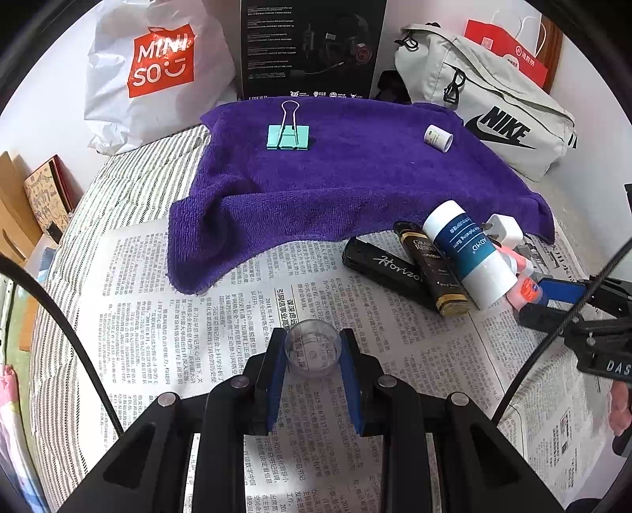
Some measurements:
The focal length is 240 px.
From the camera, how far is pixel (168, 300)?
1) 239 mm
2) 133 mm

2

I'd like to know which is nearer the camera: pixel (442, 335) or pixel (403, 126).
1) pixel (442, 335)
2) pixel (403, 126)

1

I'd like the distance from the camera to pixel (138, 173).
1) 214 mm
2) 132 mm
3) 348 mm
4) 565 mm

1

